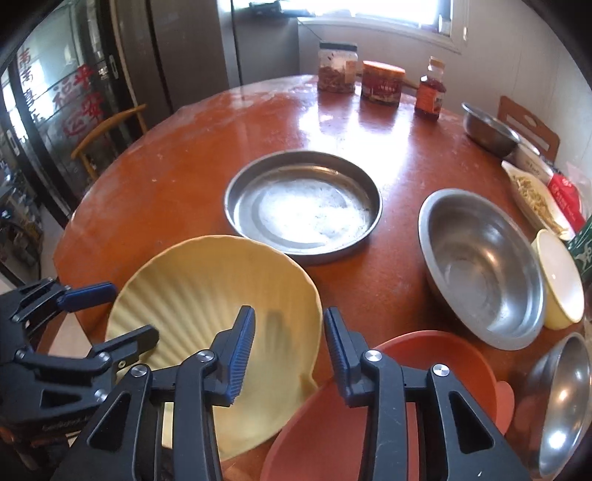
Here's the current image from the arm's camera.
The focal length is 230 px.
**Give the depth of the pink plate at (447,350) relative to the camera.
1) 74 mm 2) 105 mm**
2)

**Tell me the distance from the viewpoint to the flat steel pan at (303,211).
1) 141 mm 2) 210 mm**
2)

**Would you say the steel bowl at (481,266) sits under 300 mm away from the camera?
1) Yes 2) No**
1)

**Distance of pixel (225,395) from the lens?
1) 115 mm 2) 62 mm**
2)

